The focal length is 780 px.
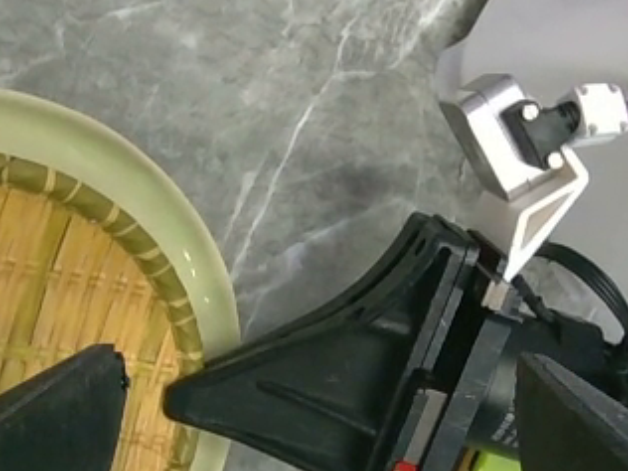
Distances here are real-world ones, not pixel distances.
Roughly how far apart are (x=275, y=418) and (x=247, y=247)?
3.78 inches

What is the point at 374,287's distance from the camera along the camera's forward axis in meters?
0.285

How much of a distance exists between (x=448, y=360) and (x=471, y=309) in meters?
0.021

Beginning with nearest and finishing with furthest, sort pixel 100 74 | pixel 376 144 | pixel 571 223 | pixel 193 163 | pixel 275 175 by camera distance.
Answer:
pixel 100 74, pixel 193 163, pixel 275 175, pixel 376 144, pixel 571 223

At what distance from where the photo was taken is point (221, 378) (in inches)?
11.32

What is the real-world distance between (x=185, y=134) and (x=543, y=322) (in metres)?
0.167

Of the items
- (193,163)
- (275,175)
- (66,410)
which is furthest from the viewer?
(275,175)

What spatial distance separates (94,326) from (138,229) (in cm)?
3.9

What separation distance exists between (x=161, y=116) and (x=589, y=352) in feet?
0.641

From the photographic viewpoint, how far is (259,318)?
0.364m

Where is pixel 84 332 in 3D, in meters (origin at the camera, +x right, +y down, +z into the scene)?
(-0.083, 0.036, 0.285)

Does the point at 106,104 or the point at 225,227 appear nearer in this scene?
the point at 106,104

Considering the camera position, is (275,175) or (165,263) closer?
(165,263)

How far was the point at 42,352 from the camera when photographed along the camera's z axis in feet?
0.909

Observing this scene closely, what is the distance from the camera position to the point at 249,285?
1.180 feet

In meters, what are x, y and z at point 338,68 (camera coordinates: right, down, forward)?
(0.013, -0.083, 0.395)

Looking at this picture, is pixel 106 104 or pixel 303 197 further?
pixel 303 197

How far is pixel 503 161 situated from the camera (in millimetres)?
268

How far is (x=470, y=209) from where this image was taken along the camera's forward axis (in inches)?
18.36

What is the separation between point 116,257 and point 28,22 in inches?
3.63

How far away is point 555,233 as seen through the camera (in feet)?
1.541

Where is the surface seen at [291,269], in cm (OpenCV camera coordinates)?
(-1.1, 1.7, 37.5)

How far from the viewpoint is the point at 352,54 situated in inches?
15.77
